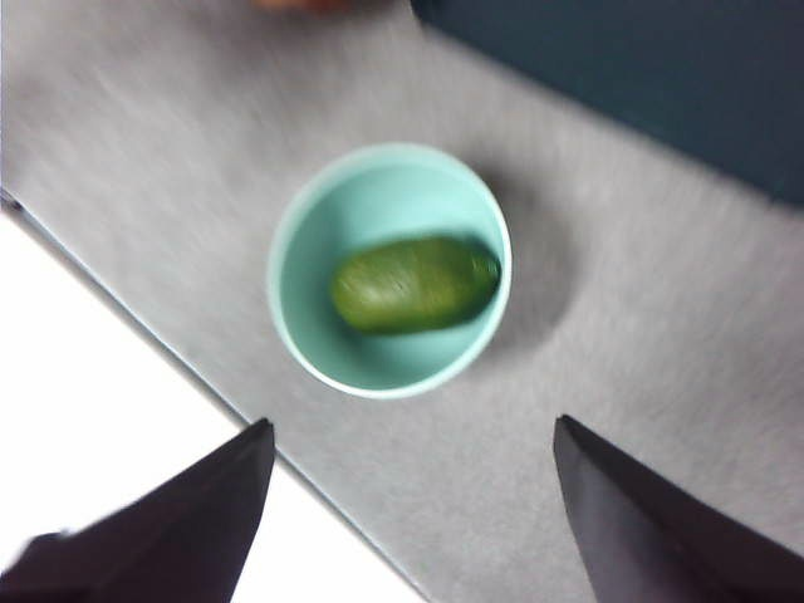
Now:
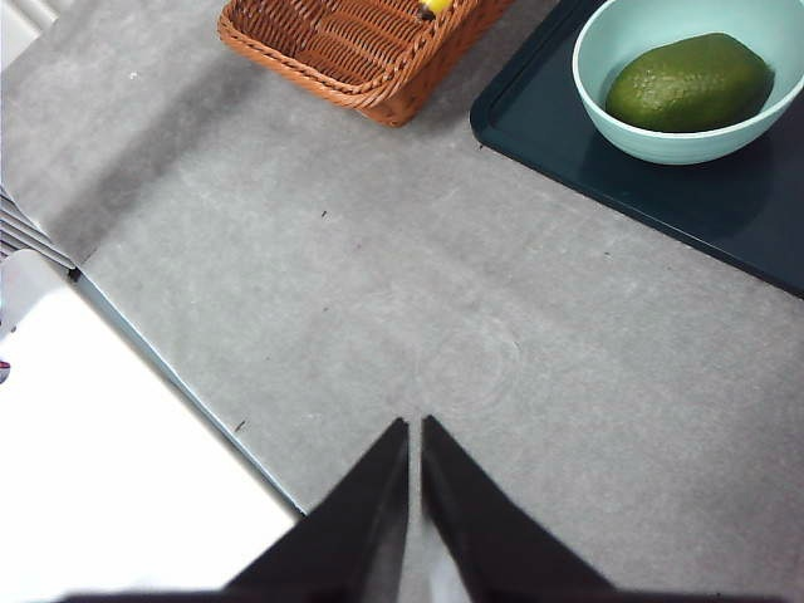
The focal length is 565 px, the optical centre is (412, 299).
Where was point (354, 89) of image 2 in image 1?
out of view
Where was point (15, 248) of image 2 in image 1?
out of view
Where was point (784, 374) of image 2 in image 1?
[736, 280]
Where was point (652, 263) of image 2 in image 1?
[606, 161]
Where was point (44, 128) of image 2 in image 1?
out of view
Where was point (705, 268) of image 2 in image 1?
[662, 165]
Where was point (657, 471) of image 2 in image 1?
[602, 383]
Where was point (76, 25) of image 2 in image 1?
out of view
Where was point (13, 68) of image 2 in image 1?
out of view
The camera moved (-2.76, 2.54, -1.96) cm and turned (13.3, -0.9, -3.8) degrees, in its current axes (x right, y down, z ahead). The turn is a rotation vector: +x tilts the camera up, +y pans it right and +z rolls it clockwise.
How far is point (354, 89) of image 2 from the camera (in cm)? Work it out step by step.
In image 1: out of view, so can't triangulate
Depth ≈ 36.4 cm
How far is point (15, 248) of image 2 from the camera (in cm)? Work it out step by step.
In image 1: out of view, so can't triangulate
Depth ≈ 50.0 cm
